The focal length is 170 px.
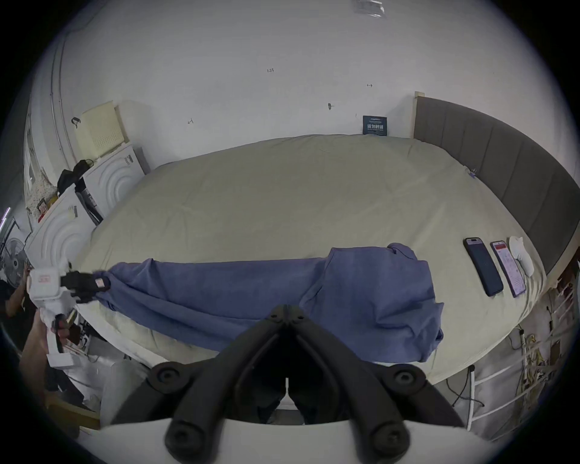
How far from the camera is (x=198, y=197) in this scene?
517mm

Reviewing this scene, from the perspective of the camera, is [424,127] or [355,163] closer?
[355,163]

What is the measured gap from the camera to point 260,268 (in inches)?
10.81

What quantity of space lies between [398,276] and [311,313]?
0.125 metres

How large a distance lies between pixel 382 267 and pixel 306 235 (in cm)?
16.8

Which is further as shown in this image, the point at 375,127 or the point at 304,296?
the point at 375,127

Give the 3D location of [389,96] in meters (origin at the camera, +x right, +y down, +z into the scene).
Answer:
(0.647, -0.887, 0.757)

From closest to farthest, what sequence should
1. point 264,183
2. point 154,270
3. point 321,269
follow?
point 321,269
point 154,270
point 264,183

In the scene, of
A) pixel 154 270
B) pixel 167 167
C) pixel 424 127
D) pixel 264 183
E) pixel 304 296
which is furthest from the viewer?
pixel 167 167

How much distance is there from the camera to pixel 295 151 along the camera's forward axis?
2.366 ft

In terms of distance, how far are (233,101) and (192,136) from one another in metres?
0.425

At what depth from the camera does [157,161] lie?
115.4cm

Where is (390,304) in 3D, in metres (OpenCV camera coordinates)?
(0.122, 0.088, 0.174)

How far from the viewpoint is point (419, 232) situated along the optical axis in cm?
30.0

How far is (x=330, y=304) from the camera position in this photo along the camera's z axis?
0.207 metres

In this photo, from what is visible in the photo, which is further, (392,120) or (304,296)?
(392,120)

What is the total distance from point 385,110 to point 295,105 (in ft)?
1.976

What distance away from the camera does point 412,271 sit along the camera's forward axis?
192 millimetres

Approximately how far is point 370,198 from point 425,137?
2.723ft

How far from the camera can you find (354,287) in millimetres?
207

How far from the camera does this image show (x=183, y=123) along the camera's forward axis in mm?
948

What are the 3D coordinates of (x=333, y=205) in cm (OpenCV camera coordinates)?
(10.3, -6.4, 39.5)

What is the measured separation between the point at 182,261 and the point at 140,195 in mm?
752
